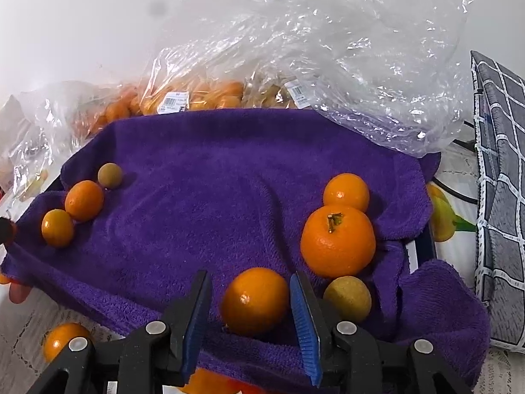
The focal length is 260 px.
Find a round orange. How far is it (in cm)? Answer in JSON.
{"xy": [256, 301], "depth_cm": 11.1}
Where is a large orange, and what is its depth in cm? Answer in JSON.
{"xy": [336, 241], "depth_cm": 12.5}
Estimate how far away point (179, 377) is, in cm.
6.4
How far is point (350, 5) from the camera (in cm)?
18.1
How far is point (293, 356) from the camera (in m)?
0.089
